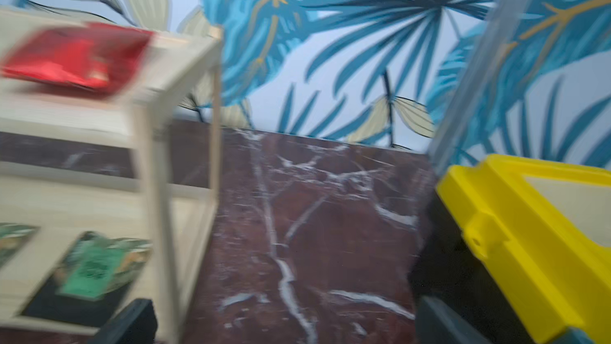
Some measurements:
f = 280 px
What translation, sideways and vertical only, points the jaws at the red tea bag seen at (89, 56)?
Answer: left 4.6 inches, then up 2.5 inches
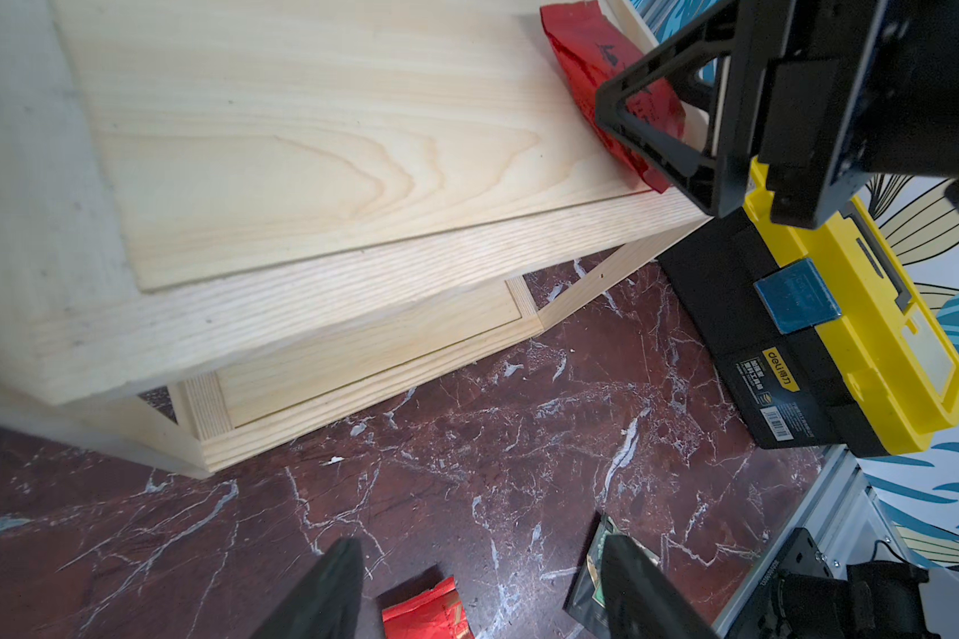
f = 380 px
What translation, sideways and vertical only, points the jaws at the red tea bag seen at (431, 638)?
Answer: left 1.4 inches, then down 8.2 inches
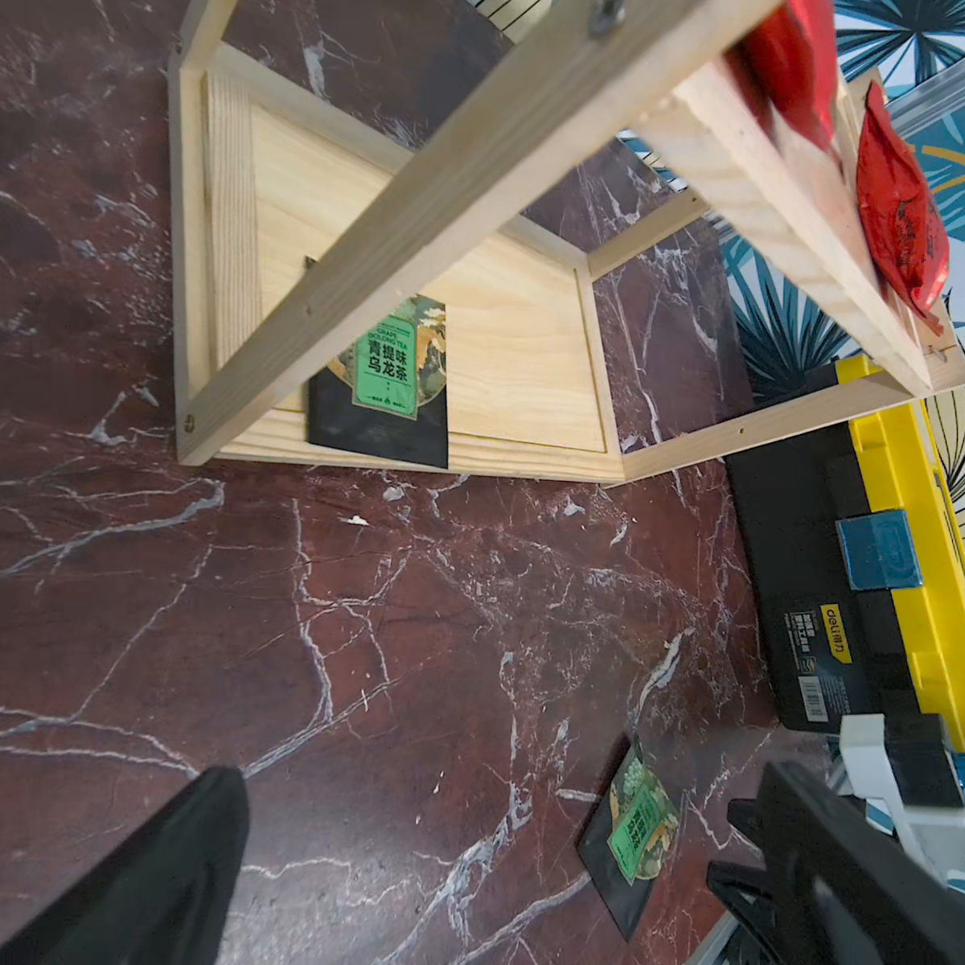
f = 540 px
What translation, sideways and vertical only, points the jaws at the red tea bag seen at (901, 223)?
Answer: right 6.9 inches, then up 3.0 inches
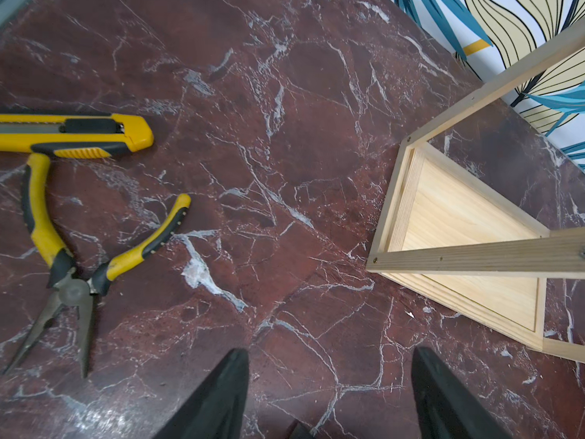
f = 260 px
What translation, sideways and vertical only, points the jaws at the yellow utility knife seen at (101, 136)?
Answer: left 7.5 inches, then up 1.6 inches
